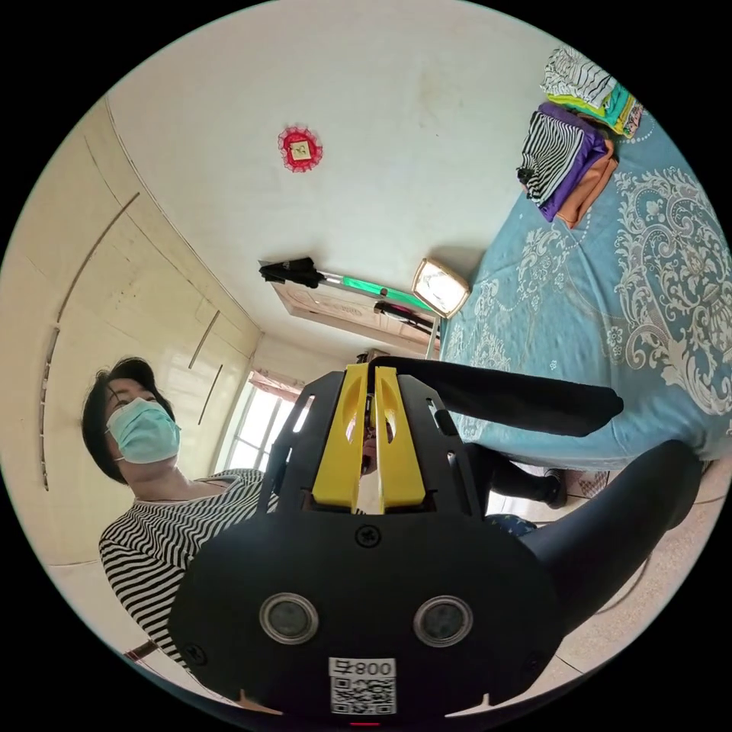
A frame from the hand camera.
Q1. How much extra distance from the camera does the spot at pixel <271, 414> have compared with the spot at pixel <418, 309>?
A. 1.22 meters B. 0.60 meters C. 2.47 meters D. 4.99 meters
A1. C. 2.47 meters

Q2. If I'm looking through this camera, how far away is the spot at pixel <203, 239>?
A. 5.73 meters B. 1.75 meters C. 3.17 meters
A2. B. 1.75 meters

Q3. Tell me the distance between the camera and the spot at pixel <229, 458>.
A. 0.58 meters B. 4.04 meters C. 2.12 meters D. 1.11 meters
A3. B. 4.04 meters

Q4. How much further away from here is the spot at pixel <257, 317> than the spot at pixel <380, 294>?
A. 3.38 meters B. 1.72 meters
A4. B. 1.72 meters

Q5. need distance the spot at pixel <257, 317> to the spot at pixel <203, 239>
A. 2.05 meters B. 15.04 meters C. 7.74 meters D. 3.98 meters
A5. A. 2.05 meters

